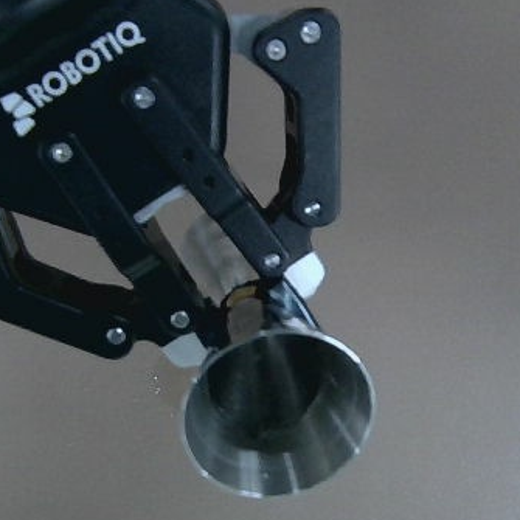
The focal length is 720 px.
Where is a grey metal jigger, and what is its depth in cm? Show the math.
Position in the image: (278, 407)
Edge pixels: (207, 361), (365, 437)
Span in pixels = √((365 - 207)² + (437 - 361)²) = 175 px
Real span ≈ 4.6 cm
Distance from the camera = focal length · real span / span in pixels = 720 · 4.6 / 175 = 18.9 cm
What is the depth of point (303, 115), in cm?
19.9
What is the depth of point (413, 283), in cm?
43.1
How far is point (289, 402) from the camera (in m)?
0.197
